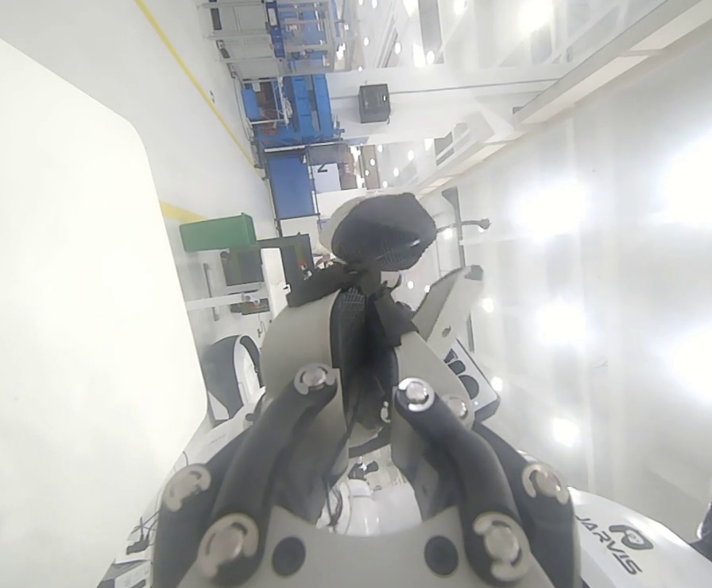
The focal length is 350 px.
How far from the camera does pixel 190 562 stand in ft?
0.207

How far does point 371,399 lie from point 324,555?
0.209ft

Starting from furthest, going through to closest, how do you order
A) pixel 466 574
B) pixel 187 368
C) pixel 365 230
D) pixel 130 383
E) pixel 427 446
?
pixel 187 368 → pixel 130 383 → pixel 365 230 → pixel 427 446 → pixel 466 574

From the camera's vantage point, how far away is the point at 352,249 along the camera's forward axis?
16.2 cm

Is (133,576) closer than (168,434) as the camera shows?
No

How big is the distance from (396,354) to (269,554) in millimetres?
59

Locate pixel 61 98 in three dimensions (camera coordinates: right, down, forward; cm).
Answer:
(-39.0, -25.9, 50.3)

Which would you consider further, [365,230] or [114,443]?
[114,443]

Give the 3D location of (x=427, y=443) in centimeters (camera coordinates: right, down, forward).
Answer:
(1.7, 3.5, 8.0)

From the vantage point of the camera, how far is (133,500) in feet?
1.611

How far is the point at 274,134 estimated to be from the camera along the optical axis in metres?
5.965

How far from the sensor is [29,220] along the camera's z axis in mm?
414

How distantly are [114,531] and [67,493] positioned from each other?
9.8cm

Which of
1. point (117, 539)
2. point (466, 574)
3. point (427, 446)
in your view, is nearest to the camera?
point (466, 574)

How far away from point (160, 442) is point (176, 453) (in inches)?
2.13

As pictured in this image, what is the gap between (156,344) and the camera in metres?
0.631

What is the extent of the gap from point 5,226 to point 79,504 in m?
0.304

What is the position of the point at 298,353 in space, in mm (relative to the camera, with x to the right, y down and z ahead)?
(-17, 18, 107)

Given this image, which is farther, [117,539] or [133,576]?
[133,576]

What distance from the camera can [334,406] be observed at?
92mm

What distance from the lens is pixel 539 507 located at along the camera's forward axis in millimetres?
66

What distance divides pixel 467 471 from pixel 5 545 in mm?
438

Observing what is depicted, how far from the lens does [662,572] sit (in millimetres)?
295
